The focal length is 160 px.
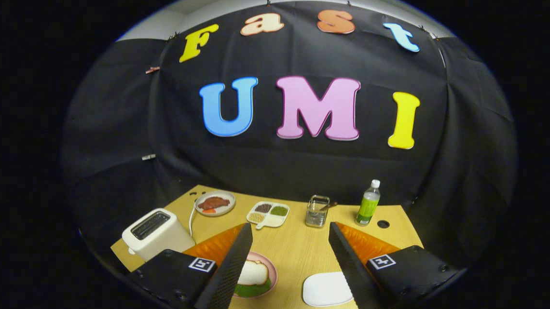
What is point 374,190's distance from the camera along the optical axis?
0.455m

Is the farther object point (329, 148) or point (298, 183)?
point (298, 183)

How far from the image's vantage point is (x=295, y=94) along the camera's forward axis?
65.6 cm

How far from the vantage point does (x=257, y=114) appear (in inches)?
28.87

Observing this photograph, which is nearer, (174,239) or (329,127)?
(174,239)

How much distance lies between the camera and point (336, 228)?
0.118 metres

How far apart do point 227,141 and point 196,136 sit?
23.5 centimetres

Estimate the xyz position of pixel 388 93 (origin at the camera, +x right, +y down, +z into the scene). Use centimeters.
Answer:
(50.2, -33.6, 53.4)

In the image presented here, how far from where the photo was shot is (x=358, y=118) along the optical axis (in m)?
0.614

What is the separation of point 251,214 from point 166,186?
812mm

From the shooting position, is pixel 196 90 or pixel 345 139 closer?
pixel 345 139

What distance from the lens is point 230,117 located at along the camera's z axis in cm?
77.4

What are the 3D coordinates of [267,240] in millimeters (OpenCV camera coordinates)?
(-35, 348, 486)

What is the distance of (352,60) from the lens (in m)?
0.533

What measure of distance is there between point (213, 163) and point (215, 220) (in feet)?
1.317

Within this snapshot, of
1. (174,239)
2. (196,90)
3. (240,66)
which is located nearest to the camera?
(174,239)

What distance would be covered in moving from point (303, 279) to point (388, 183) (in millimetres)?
671

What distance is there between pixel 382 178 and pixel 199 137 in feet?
3.427

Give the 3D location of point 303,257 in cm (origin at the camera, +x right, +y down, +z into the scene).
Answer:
(7.9, 36.9, 38.8)

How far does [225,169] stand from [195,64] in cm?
79.0

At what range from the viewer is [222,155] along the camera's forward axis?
85.9 centimetres

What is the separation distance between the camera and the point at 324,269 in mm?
325

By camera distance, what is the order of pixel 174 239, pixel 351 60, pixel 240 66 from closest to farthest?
pixel 174 239 → pixel 351 60 → pixel 240 66
